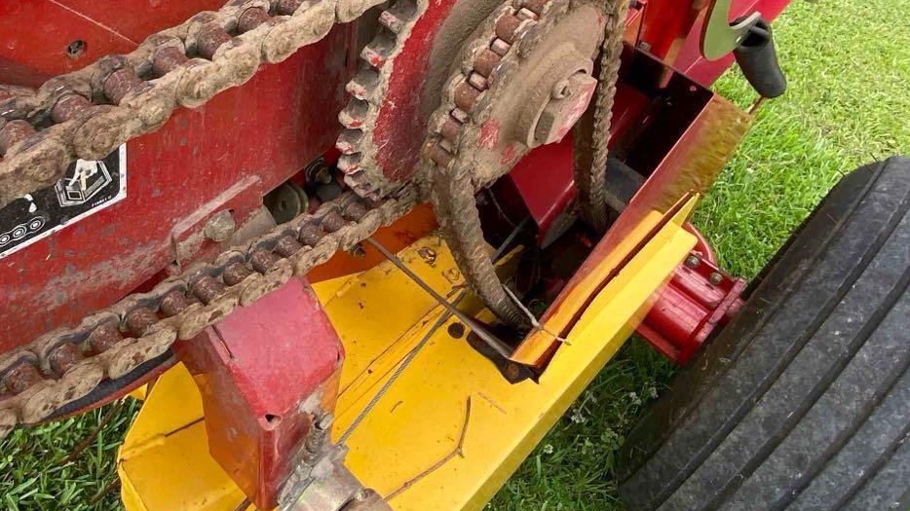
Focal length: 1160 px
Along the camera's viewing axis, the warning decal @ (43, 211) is 612 millimeters out.
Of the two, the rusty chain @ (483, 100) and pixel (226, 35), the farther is the rusty chain @ (483, 100).
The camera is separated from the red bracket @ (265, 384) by 740 millimeters.
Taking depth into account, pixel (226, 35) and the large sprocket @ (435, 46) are 178 millimeters apart.
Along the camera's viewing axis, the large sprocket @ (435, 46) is 731 millimeters out.
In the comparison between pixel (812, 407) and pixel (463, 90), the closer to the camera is pixel (463, 90).
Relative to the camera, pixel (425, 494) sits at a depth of 988 millimeters.
